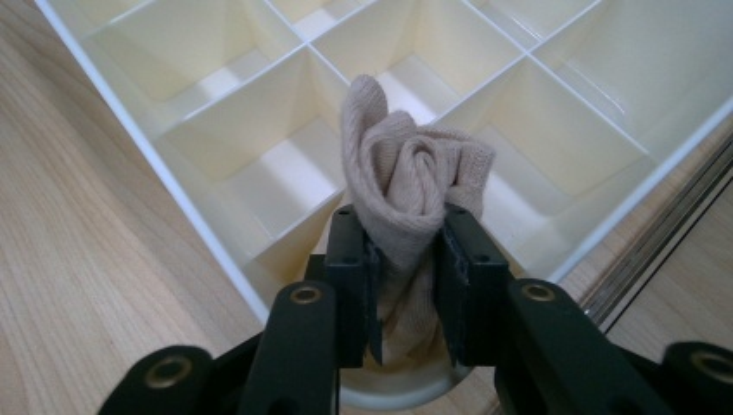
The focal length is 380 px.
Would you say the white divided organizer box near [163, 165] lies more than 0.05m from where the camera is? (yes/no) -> Yes.
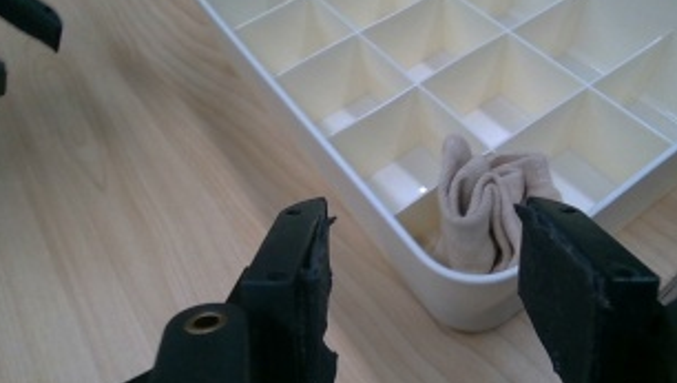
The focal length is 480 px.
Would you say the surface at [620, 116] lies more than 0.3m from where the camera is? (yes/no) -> No.
